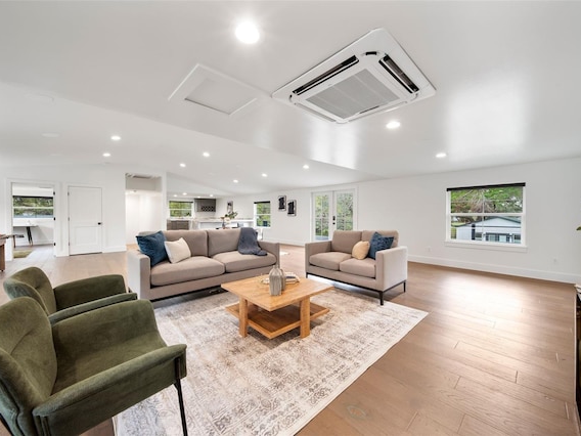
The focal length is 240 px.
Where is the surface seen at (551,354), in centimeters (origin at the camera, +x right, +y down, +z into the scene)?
(218, 114, 189)

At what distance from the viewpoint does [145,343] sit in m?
1.45

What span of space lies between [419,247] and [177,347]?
5.72 meters

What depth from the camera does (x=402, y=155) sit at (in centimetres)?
384

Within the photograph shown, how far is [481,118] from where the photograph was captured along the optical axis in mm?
2337

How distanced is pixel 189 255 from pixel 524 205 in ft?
19.0

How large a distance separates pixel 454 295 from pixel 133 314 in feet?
12.5

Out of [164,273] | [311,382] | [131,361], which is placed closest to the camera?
[131,361]

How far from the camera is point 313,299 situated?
3199mm

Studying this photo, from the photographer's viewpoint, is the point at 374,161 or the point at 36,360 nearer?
the point at 36,360

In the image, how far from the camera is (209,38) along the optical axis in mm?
1383

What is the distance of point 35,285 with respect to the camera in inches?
63.4

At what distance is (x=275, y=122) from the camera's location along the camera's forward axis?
2638 millimetres

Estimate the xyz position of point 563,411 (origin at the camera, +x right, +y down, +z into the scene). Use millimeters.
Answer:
(1634, 1158, 1355)

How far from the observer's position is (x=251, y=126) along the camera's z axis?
2.75 metres

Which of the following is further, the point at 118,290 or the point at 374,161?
the point at 374,161

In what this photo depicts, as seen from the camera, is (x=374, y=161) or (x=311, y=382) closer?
(x=311, y=382)

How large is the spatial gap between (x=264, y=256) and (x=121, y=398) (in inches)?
113

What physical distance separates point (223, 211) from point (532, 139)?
11.4m

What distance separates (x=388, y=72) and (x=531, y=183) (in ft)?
14.6

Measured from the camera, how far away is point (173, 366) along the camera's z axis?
3.96ft

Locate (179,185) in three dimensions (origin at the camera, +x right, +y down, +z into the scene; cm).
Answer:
(-449, -132, 1007)

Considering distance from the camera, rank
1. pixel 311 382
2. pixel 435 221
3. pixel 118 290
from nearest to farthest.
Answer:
pixel 311 382 < pixel 118 290 < pixel 435 221
